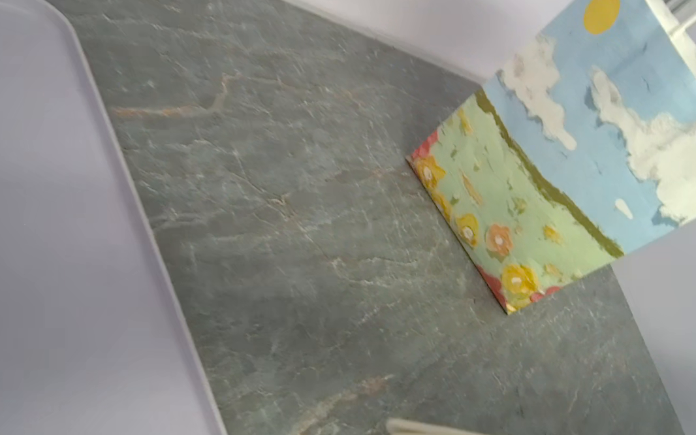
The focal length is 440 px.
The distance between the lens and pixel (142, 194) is 332 mm.
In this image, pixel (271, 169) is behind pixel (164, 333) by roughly 109 mm.
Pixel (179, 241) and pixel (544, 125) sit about 309 mm from each other.
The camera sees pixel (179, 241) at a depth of 330 mm.
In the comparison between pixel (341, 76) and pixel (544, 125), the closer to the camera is pixel (544, 125).
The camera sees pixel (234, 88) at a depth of 423 mm.
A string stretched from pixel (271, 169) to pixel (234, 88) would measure 82 mm.
